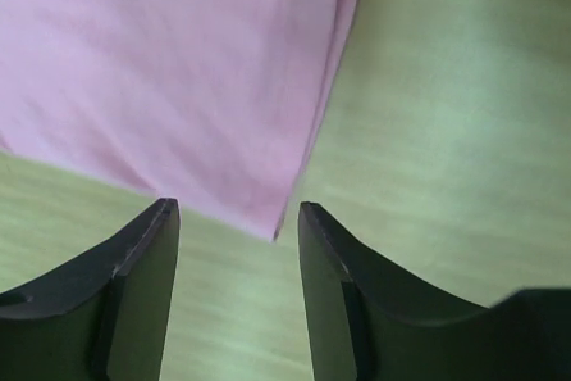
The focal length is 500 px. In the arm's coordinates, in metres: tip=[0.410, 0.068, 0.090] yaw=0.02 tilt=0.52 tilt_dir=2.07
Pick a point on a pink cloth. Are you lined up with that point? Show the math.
Pink cloth: pixel (122, 12)
Where the gripper would land: (284, 118)
Gap right in the picture: about -0.072 m
Gap up in the picture: about 0.041 m
Picture right, in the arm's axes = (cos(yaw), sin(yaw)) = (cos(0.02), sin(0.02)) = (1.000, 0.020)
Picture up, in the arm's axes = (-sin(yaw), cos(yaw)) = (-0.020, 1.000)
Move = gap right * picture right + gap up * picture up = -0.072 * (1.000, 0.020) + 0.041 * (-0.020, 1.000) = (-0.073, 0.040) m
Goal = tip + move = (0.410, 0.068) + (-0.073, 0.040) = (0.337, 0.108) m
Length of the move = sqrt((-0.073)^2 + 0.040^2) = 0.083 m
Lined up (within 0.02 m)? 0.083 >= 0.02, so no
